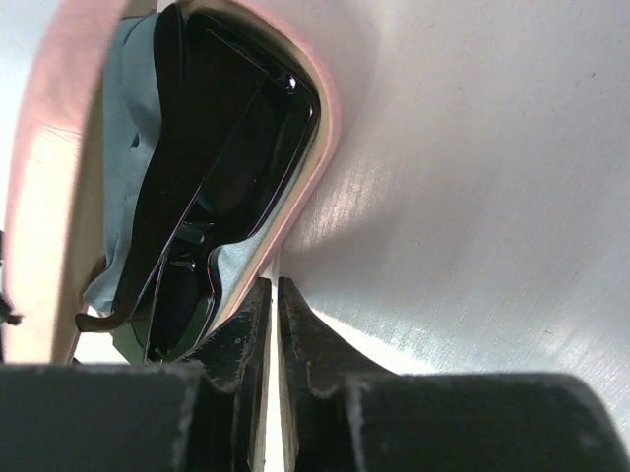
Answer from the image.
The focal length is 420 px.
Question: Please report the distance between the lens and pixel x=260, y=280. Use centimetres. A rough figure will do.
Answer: Maybe 14 centimetres.

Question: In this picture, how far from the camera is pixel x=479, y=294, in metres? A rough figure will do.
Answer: I'd say 0.11 metres.

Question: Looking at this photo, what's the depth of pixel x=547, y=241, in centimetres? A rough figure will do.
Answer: That's 10 centimetres.

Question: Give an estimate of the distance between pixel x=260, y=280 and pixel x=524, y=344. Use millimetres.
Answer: I get 76 millimetres.

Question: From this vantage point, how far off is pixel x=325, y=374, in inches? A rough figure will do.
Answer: Pixel x=325, y=374 sits about 3 inches away.

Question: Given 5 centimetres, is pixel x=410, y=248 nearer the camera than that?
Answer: no

